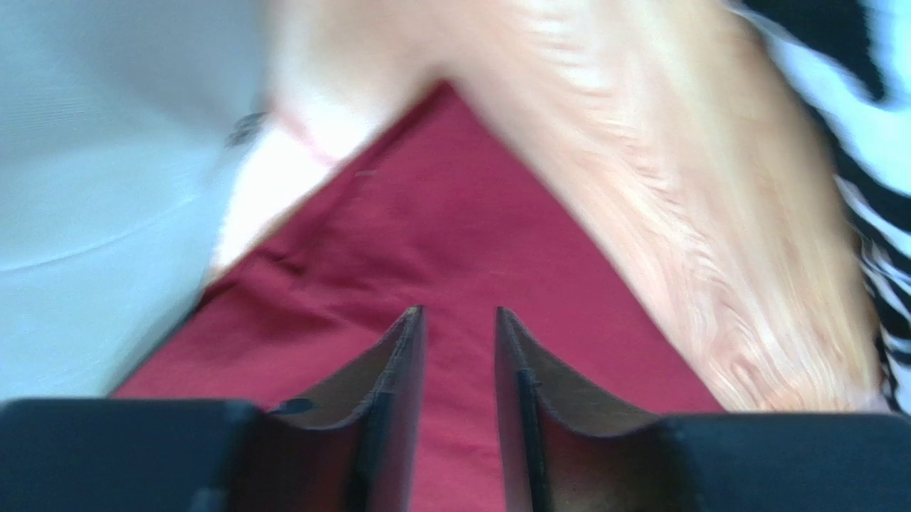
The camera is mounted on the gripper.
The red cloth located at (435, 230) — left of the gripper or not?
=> Yes.
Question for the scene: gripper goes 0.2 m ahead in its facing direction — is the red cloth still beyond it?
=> No.
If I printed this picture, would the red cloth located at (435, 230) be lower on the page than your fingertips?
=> No.
